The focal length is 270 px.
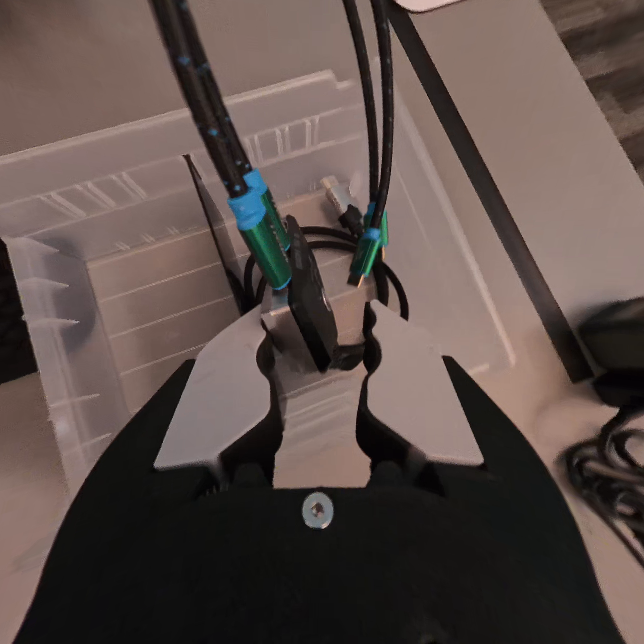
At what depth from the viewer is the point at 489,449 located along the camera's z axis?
64 mm

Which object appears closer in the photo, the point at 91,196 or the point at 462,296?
the point at 91,196

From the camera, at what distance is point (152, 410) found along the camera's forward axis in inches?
2.92

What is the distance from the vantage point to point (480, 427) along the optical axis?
0.227 feet

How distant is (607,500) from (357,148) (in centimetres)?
36.0

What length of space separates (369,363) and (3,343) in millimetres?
299

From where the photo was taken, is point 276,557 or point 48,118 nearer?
point 276,557

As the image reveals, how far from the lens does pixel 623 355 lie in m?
0.23

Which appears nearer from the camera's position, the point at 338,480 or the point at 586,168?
the point at 338,480

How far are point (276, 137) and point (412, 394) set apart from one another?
0.21 m

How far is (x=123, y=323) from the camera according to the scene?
0.796ft

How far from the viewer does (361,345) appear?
176 millimetres

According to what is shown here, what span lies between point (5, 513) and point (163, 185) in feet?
0.97

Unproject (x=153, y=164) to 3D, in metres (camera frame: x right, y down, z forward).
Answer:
(-0.114, -0.106, 0.183)

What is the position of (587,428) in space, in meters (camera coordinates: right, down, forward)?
(0.252, 0.101, 0.256)

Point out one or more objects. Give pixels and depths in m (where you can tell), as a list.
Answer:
- clear bin (104, 244)
- switch (312, 306): 0.111 m

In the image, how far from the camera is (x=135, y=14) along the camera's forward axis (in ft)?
0.93

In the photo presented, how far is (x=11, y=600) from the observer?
21.4cm
